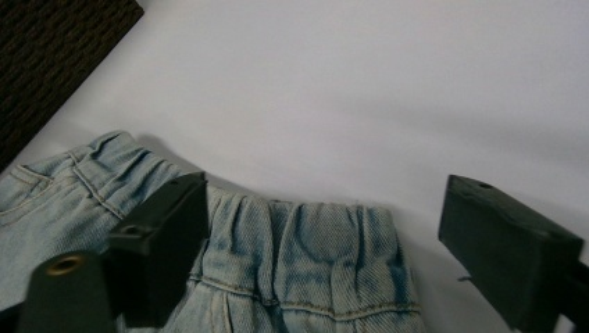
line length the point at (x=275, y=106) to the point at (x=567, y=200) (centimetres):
15.9
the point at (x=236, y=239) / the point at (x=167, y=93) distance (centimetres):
19.5
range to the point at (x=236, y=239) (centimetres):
13.4
